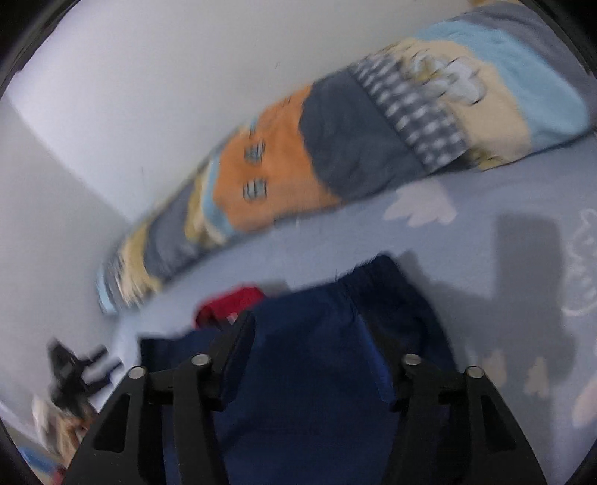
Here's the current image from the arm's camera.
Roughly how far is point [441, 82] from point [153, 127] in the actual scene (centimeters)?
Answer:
about 93.2 centimeters
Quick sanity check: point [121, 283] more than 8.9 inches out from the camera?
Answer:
yep
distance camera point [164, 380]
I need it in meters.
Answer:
about 0.062 meters
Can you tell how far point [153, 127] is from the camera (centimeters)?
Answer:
about 65.0 centimeters
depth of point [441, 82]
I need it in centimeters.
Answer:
about 16.3 centimeters
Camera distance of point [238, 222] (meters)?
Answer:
about 0.339 meters
